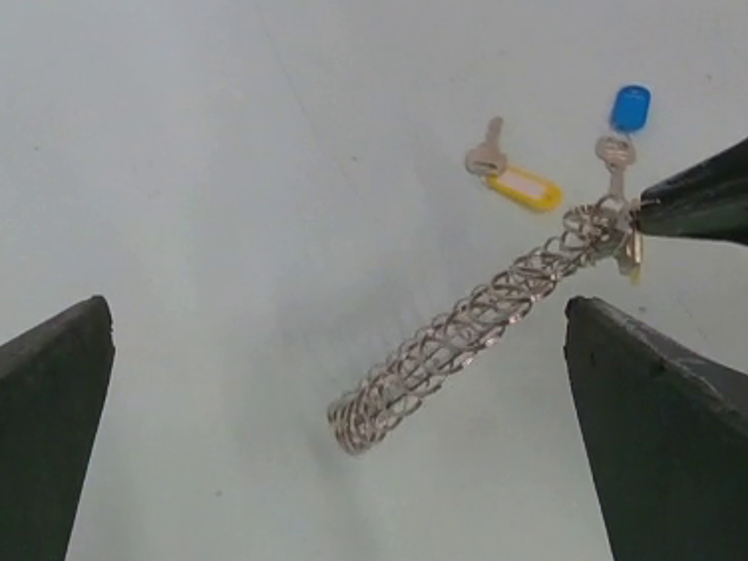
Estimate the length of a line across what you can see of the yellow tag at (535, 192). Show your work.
True span ≈ 4.1 cm
Opposite edges: (500, 174), (558, 204)
Span in pixels = √((558 - 500)² + (204 - 174)²) = 65 px
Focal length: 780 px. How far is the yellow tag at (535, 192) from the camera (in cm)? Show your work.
Depth = focal length × true span / span in pixels = 780 × 4.1 / 65 = 49.2 cm
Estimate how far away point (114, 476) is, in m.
0.38
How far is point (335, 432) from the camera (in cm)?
40.0
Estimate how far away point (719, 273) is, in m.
0.47
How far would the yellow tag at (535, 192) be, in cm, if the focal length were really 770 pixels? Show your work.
Depth = focal length × true span / span in pixels = 770 × 4.1 / 65 = 48.6 cm
